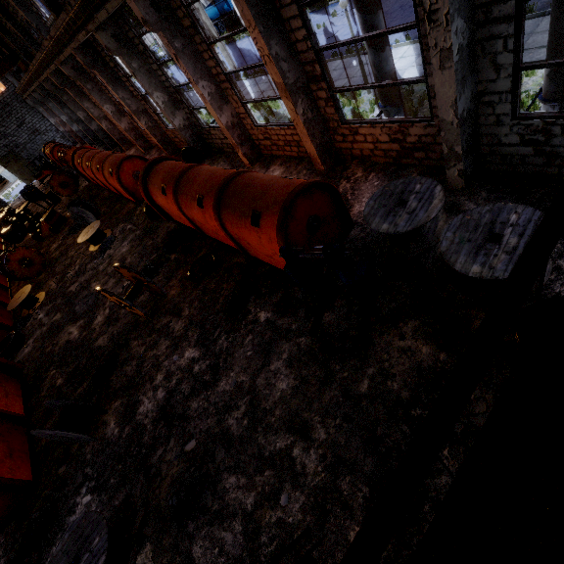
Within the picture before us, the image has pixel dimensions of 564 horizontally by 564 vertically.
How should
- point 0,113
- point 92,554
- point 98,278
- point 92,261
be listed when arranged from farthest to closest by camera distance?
point 0,113 > point 92,261 > point 98,278 > point 92,554

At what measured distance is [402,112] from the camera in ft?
30.1

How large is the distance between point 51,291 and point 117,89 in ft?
37.4

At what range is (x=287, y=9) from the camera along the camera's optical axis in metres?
7.51

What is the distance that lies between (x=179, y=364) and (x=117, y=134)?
24.2 meters

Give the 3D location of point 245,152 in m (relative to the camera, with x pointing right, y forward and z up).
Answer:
(-1.54, 13.32, 5.50)

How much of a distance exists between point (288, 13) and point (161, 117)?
13274 millimetres

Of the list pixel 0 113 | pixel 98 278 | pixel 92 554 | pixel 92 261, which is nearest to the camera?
pixel 92 554

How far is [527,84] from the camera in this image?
915cm

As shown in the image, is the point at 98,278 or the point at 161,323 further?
the point at 98,278

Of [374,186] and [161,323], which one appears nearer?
[374,186]

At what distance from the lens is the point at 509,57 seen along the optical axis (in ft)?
17.9

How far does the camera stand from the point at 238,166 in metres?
14.4

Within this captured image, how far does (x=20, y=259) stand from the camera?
719 inches

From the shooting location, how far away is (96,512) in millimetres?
6596

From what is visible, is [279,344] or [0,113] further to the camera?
[0,113]

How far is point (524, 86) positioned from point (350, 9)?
17.5 meters

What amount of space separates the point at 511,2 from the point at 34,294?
22.2 meters

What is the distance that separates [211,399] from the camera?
25.3 feet

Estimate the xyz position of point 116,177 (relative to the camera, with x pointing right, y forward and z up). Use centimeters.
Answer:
(-865, 1659, 545)

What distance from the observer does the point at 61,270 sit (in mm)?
18085

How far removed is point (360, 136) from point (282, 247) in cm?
529

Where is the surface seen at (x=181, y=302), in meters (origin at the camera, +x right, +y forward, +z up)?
(-3.36, 10.65, -0.67)
